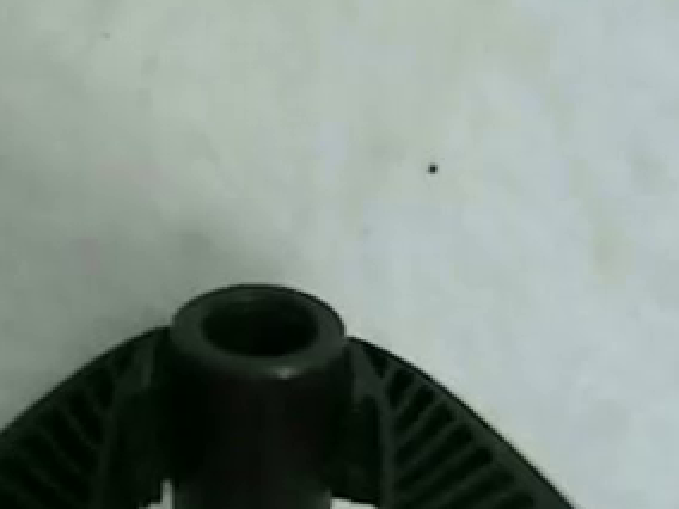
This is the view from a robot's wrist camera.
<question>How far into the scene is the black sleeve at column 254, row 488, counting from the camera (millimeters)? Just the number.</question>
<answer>117</answer>
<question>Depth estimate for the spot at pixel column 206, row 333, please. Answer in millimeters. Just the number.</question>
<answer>118</answer>
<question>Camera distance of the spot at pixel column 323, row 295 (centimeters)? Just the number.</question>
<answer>13.2</answer>
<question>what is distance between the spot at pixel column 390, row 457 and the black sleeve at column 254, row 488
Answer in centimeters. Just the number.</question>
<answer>1.8</answer>
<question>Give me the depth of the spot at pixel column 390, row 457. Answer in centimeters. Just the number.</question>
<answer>10.8</answer>
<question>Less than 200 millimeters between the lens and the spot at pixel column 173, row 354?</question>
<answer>yes</answer>
